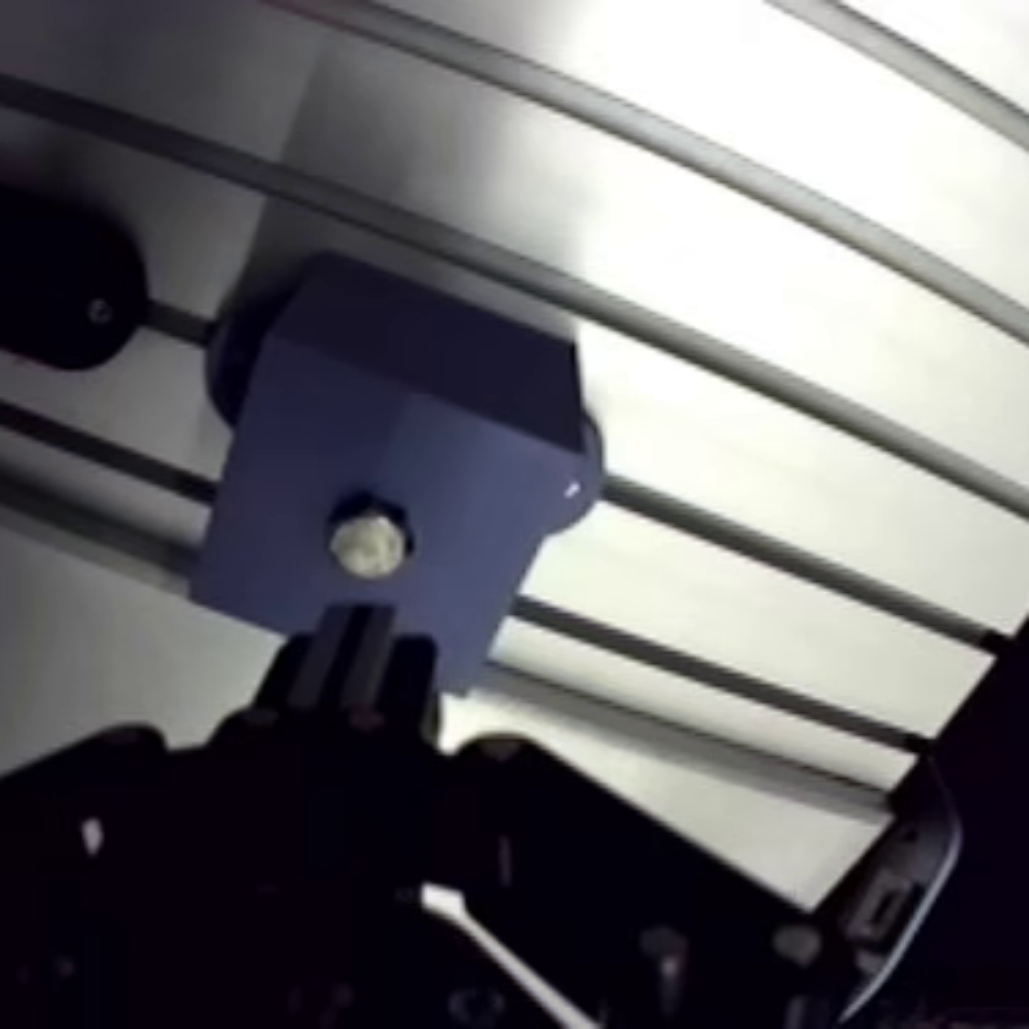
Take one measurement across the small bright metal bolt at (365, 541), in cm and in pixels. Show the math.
Actual size ≈ 1.6 cm
Endpoints: (345, 521), (396, 571)
Size in pixels = sqrt((396 - 345)^2 + (571 - 521)^2) = 71 px
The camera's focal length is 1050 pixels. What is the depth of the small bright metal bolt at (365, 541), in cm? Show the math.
Distance from the camera = focal length * actual size / size in pixels = 1050 * 1.6 / 71 = 23.7 cm
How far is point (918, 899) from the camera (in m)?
0.386
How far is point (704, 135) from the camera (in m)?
0.260
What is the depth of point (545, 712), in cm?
34.6
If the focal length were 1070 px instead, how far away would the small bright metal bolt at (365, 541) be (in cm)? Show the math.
Distance from the camera = focal length * actual size / size in pixels = 1070 * 1.6 / 71 = 24.1 cm
